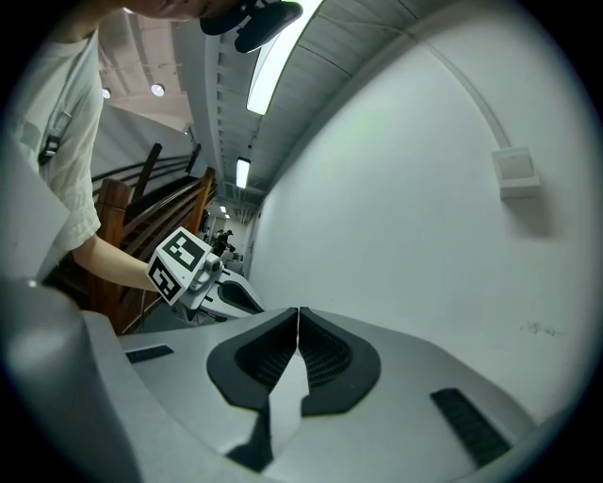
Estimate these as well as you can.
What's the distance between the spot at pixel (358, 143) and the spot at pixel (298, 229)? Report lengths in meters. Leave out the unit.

0.655

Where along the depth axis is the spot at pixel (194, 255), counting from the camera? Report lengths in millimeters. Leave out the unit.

170

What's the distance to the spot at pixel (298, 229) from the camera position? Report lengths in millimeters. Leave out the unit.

1016

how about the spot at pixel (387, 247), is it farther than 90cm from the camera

no

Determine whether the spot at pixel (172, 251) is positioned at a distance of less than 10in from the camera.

yes

